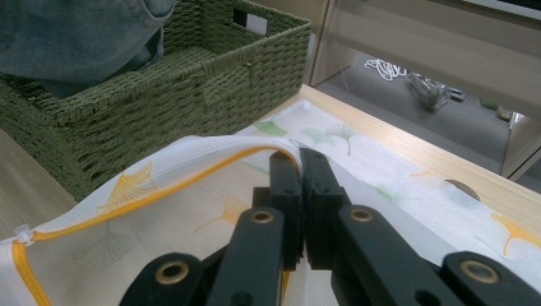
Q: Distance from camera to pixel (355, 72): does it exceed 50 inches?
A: Yes.
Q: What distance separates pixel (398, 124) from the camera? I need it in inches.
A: Estimated at 66.5 inches.
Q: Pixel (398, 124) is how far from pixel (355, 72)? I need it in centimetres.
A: Around 64.2 centimetres, point to point.
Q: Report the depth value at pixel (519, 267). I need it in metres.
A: 0.284 metres.
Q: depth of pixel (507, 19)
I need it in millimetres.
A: 1125 millimetres from the camera.
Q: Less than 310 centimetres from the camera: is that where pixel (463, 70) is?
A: Yes.
